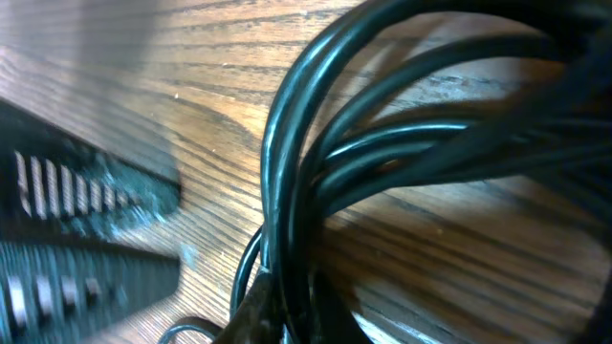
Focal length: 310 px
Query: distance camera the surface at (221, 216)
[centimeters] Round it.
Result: 12
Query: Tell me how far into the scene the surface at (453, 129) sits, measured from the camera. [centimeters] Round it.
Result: 7
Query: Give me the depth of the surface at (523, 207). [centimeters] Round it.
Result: 7
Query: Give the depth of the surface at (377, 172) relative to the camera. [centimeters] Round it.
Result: 8
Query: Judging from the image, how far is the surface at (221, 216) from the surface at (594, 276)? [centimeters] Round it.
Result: 11
